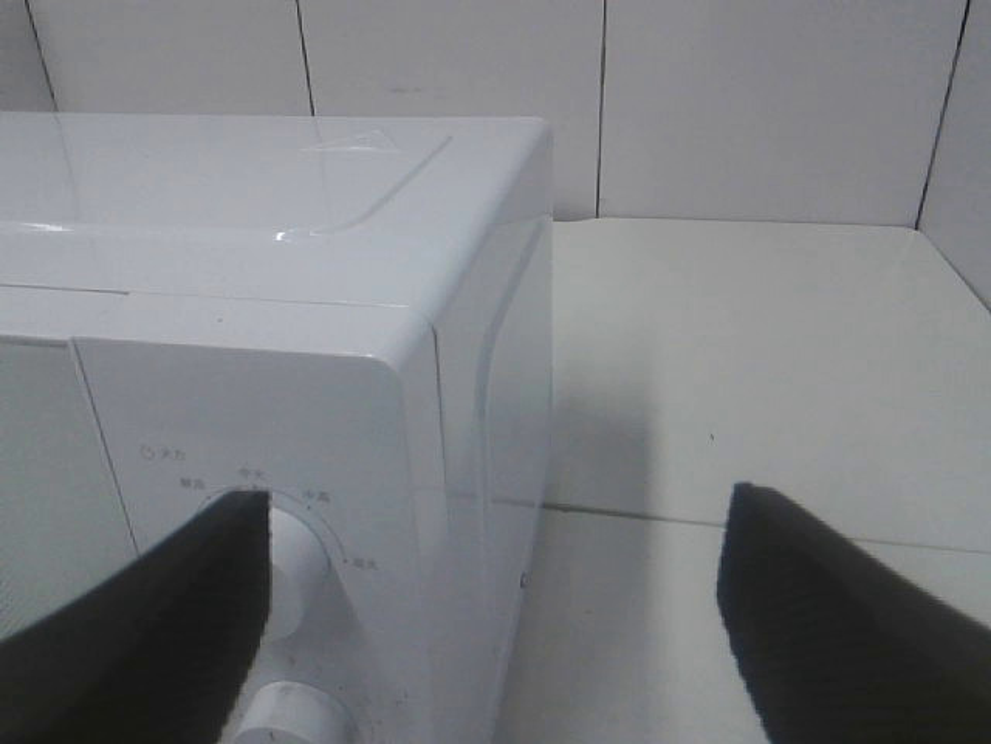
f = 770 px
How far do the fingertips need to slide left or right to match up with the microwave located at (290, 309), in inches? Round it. Around 2 inches left.
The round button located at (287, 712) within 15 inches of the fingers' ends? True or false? true
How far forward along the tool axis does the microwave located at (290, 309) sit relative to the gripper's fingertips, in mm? Roughly 112 millimeters ahead of the tips.
